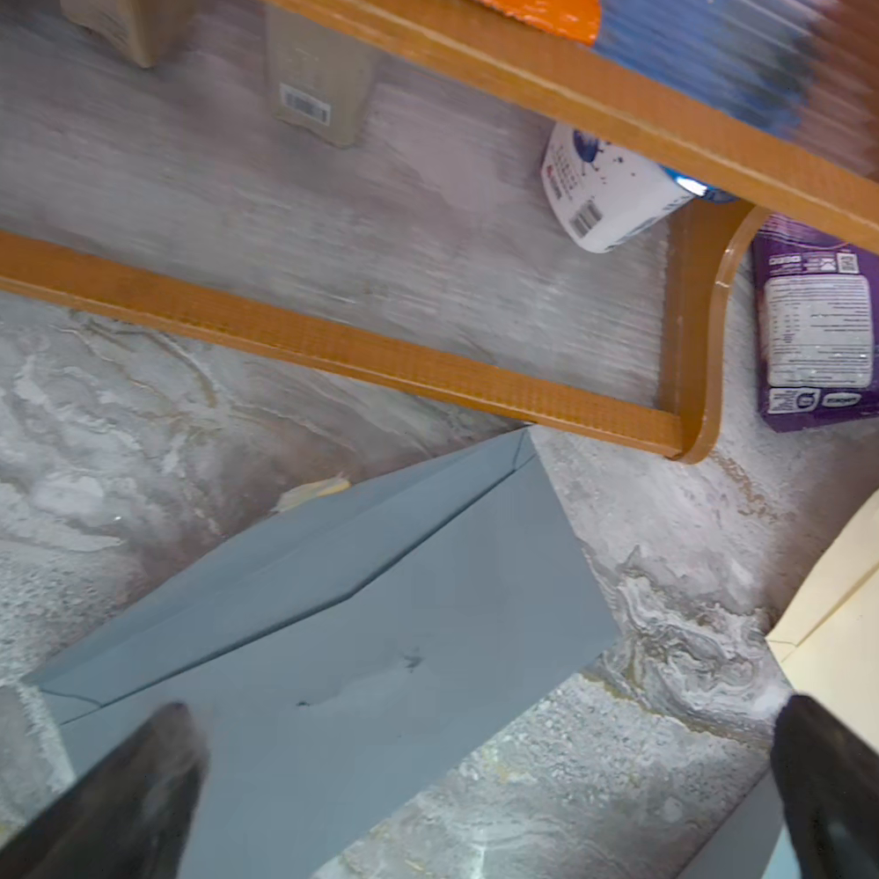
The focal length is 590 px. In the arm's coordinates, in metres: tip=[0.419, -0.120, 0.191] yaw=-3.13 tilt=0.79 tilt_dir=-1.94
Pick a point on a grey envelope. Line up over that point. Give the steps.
Grey envelope: pixel (345, 649)
Spot straight below the gripper: (349, 618)
Gap right in the image ≈ -0.001 m
Gap up in the image ≈ -0.012 m
Image right, in the arm's axes = (cos(yaw), sin(yaw)) = (cos(-3.13), sin(-3.13)) = (-1.000, -0.012)
Image up, in the arm's axes = (-sin(yaw), cos(yaw)) = (0.012, -1.000)
Move = gap right × image right + gap up × image up = -0.001 × (-1.000, -0.012) + (-0.012) × (0.012, -1.000) = (0.001, 0.012) m
New position = tip + move = (0.419, -0.120) + (0.001, 0.012) = (0.420, -0.108) m
Length of the move = √(0.001² + 0.012²) = 0.012 m
Already lined up (within 0.02 m)? 0.012 < 0.02, so yes
